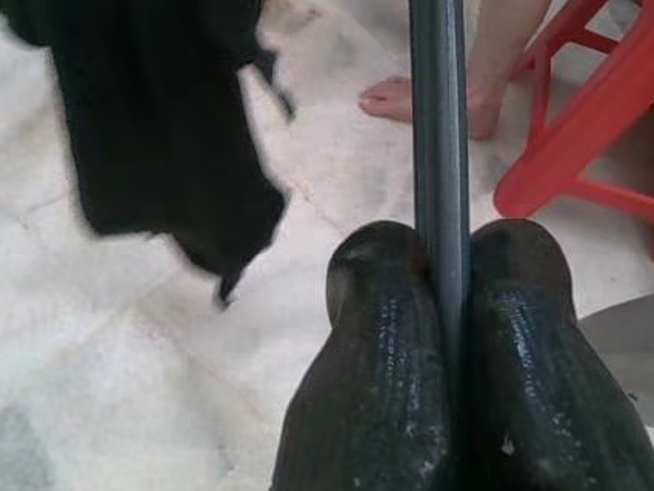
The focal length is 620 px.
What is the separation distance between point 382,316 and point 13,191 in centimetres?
90.7

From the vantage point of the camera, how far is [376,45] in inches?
42.58

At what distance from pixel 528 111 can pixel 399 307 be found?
1.098 meters

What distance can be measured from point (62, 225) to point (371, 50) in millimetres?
575

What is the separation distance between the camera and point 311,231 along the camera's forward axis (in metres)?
0.919

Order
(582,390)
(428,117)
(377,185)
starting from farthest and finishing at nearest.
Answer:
(377,185) > (428,117) > (582,390)

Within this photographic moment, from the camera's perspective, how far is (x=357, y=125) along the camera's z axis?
1005 mm

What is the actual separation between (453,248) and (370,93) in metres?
0.971

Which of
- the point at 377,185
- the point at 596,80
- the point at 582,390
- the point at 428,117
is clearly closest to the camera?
the point at 582,390

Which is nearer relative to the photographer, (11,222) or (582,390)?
(582,390)

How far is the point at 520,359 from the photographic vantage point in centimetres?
6.3

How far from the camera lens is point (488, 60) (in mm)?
899

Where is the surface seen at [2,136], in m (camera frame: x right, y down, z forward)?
(-0.448, -0.152, 0.902)

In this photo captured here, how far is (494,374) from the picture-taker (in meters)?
0.064

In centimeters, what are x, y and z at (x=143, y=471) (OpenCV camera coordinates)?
(-21.3, 26.6, 75.5)

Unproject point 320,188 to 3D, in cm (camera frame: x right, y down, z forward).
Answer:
(-0.6, -8.6, 94.8)

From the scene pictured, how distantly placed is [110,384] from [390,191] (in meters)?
0.477

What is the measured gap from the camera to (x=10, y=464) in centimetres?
73.4

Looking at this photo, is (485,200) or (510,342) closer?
(510,342)

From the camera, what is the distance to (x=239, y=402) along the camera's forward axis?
2.640ft

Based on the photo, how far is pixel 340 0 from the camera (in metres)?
1.110

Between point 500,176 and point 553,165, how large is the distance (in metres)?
0.152

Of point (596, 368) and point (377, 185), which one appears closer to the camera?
point (596, 368)
